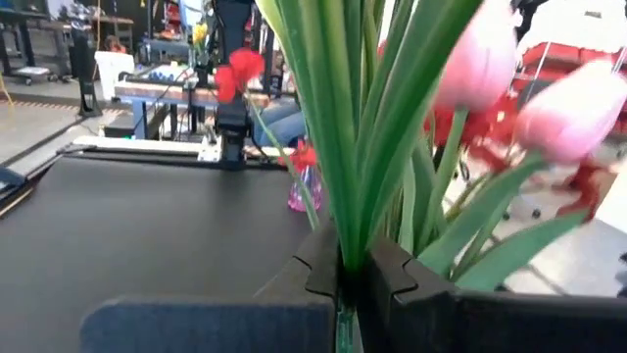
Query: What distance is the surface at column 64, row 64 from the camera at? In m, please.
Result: Close to 4.49 m.
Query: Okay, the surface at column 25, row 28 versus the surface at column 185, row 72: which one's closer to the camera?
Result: The surface at column 185, row 72 sits closer.
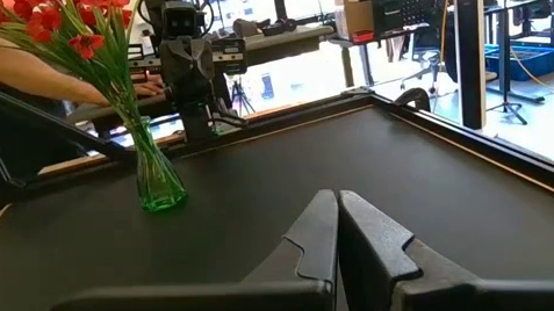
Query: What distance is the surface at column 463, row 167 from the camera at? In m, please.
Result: Close to 0.46 m.
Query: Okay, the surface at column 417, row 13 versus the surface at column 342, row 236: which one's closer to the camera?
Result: The surface at column 342, row 236 sits closer.
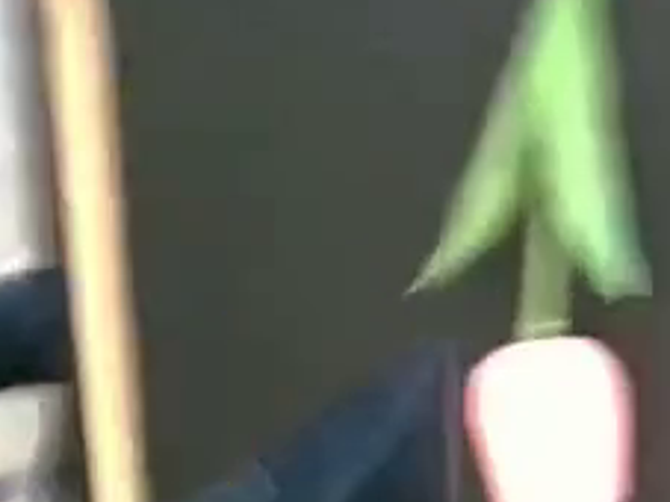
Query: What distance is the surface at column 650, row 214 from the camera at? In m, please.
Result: Close to 0.24 m.
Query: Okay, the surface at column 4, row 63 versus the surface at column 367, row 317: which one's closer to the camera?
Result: The surface at column 367, row 317 sits closer.
